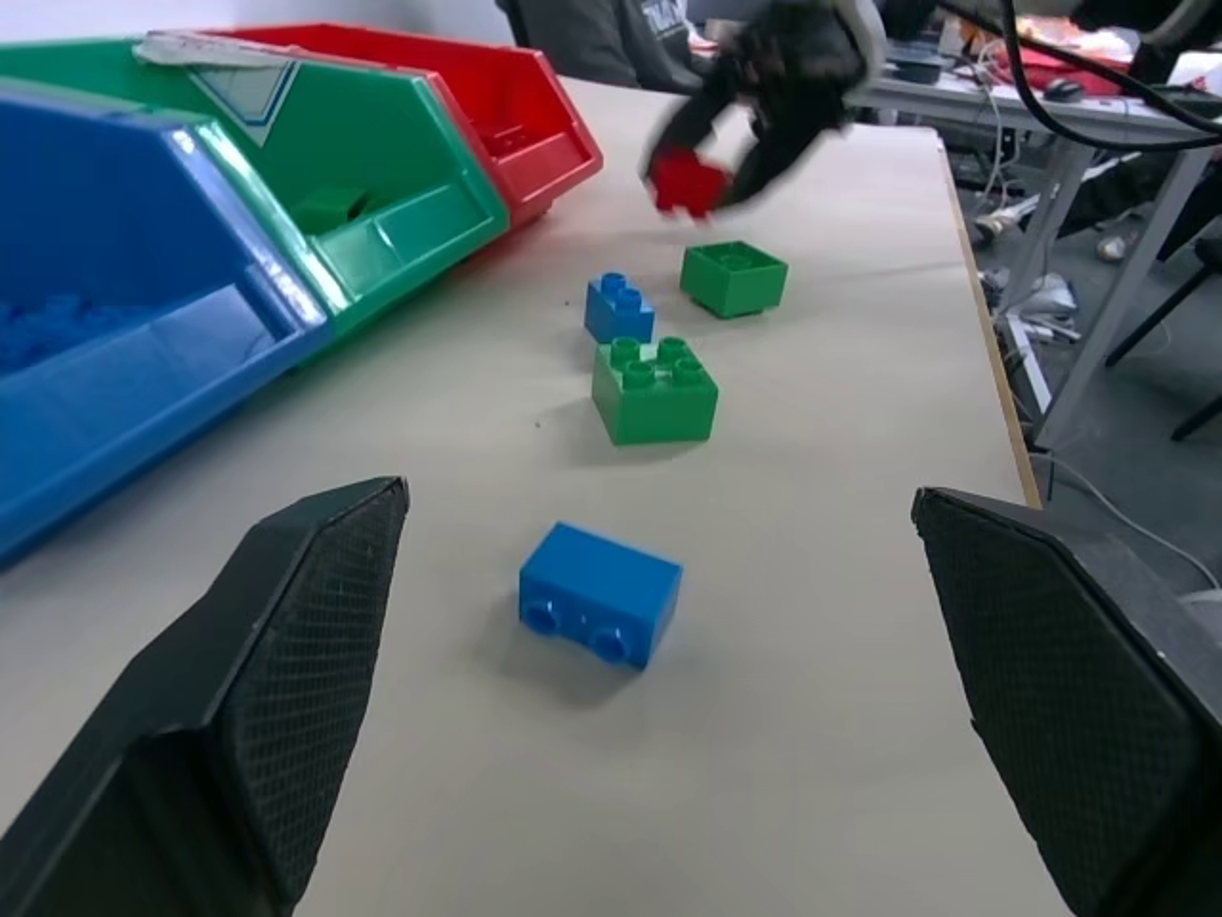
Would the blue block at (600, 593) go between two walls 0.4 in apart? No.
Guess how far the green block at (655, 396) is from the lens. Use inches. 9 in.
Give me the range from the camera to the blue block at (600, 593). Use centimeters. 16 cm.
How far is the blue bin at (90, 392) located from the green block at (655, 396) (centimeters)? 14 cm.
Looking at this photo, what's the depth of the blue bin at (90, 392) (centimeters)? 16 cm.
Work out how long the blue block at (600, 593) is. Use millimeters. 33 mm.
